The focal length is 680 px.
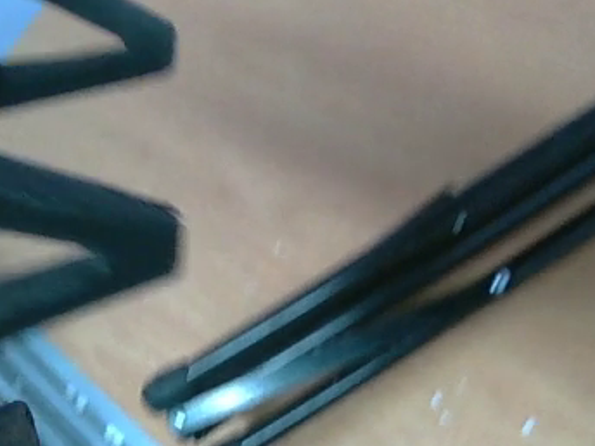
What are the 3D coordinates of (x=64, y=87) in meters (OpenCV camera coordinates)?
(-0.073, -0.043, 0.217)

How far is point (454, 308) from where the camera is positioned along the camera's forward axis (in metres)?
0.292

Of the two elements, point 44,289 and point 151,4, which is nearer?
point 44,289

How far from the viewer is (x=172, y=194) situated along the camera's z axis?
0.446m

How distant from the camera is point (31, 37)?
604 mm

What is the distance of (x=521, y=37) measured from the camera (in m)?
0.368

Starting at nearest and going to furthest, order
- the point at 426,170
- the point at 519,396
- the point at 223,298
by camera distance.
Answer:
the point at 519,396, the point at 426,170, the point at 223,298

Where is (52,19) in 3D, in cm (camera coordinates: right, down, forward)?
(-21.3, -17.8, 60.0)

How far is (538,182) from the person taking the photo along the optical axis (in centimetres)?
28.9

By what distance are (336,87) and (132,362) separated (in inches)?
8.04

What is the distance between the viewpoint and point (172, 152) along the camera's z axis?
1.514 ft

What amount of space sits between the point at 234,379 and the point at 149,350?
0.112m

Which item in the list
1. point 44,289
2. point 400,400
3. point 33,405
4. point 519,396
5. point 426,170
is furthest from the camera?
point 33,405

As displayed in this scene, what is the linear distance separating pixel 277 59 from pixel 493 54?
0.147 metres

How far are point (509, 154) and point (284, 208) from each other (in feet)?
0.432

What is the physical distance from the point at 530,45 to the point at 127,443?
1.026 ft

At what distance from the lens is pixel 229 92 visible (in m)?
0.459

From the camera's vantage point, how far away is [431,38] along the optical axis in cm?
39.7

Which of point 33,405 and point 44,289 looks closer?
point 44,289

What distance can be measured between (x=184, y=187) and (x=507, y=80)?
0.693 ft

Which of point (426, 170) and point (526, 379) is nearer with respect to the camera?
point (526, 379)

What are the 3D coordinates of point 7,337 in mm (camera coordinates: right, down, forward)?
(-57, 23, 139)

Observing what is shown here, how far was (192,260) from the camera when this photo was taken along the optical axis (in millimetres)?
416
